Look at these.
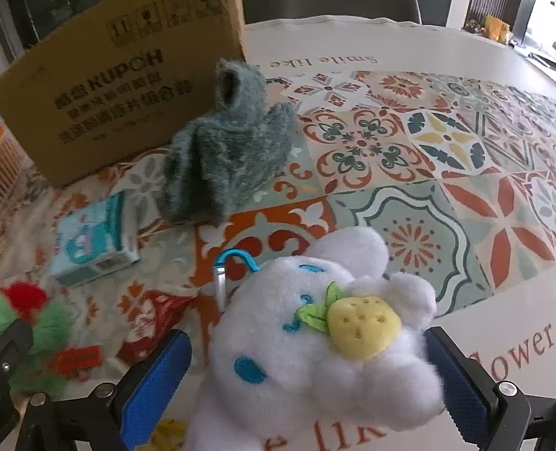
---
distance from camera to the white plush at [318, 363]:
82 millimeters
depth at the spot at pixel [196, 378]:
133 millimeters
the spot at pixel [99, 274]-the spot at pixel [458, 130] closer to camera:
The spot at pixel [99, 274]
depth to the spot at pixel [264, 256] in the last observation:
170 millimeters
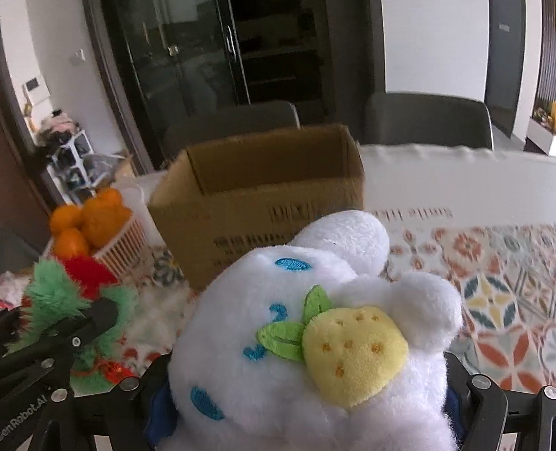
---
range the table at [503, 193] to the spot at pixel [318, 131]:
401 millimeters
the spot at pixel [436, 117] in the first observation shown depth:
239 millimeters
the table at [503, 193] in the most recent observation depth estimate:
420 millimeters
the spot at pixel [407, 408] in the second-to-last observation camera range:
63 millimeters
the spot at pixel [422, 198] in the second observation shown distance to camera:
446 millimeters
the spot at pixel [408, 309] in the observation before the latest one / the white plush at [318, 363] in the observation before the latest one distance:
37 millimeters
